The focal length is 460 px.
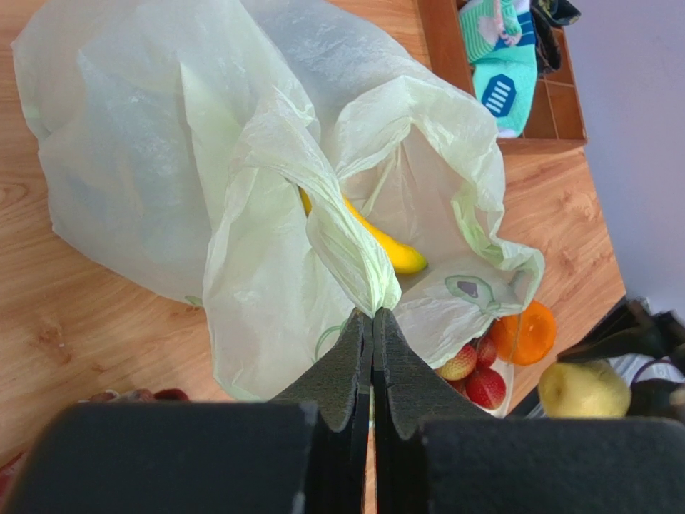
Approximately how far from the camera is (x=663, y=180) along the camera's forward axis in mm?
727

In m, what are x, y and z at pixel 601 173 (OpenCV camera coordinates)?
(0.463, -0.150, 0.793)

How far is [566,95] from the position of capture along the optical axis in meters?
0.653

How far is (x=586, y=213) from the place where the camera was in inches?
28.62

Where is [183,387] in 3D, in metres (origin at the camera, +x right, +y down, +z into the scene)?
(-0.116, 0.096, 0.348)

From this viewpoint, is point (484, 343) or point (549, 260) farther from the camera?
point (549, 260)

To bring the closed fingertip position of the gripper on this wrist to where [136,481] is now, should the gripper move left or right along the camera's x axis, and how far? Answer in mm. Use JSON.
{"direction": "left", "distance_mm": 24}

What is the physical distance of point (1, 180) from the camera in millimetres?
305

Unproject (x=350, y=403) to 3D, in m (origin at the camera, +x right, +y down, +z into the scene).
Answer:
(0.001, 0.025, 0.078)

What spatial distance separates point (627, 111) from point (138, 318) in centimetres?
78.8

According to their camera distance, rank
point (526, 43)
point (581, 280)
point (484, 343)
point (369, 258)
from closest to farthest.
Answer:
1. point (369, 258)
2. point (484, 343)
3. point (526, 43)
4. point (581, 280)

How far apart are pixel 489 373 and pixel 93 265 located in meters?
0.334

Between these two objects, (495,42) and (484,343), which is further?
(495,42)

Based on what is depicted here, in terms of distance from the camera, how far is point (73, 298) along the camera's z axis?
12.49 inches

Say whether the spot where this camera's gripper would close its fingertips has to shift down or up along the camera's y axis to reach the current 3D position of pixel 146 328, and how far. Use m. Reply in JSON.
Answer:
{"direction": "down", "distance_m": 0.031}

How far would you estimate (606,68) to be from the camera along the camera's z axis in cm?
73.9

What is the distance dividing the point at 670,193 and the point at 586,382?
53.6 centimetres

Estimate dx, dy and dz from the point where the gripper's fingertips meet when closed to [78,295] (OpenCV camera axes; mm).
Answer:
(-185, 5, 170)

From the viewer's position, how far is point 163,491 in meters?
0.031

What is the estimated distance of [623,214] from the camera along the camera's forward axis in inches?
31.08

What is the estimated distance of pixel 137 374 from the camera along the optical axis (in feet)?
1.088

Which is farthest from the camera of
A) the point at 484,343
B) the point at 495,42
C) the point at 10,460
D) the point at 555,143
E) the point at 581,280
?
the point at 581,280

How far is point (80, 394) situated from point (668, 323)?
0.426m

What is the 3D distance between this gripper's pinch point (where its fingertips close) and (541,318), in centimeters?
39.7

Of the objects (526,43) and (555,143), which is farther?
(555,143)

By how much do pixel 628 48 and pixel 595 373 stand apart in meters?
0.599
